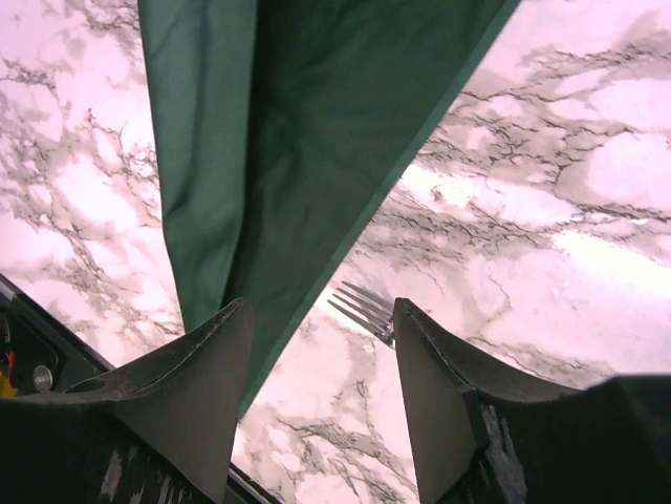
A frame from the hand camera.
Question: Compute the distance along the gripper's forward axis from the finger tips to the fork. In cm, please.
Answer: 8.8cm

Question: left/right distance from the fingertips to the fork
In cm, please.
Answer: right: 2.3cm

